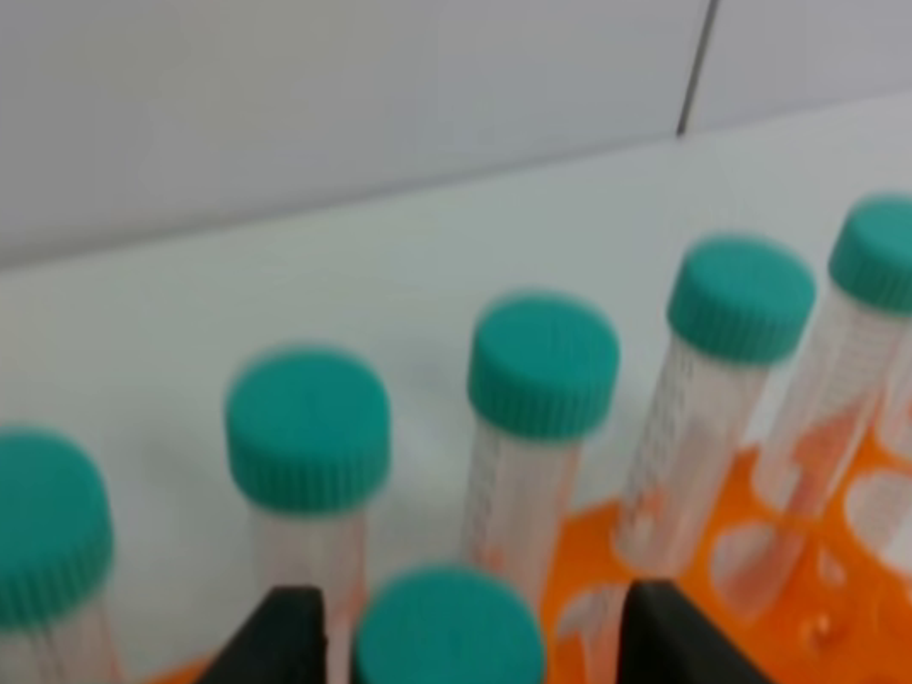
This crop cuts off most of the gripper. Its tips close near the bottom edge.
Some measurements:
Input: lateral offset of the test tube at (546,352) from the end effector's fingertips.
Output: Right 1.1 centimeters.
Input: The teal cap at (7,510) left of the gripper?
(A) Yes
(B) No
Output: (A)
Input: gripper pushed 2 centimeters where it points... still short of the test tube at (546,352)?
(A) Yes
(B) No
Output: (A)
